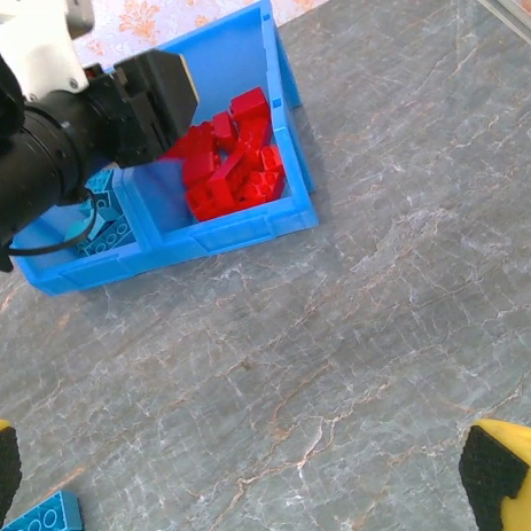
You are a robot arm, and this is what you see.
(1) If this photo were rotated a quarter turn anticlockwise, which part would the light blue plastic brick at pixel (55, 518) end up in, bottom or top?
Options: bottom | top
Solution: bottom
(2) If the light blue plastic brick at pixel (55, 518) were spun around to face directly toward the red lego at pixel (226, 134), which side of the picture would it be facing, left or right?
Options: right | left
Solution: right
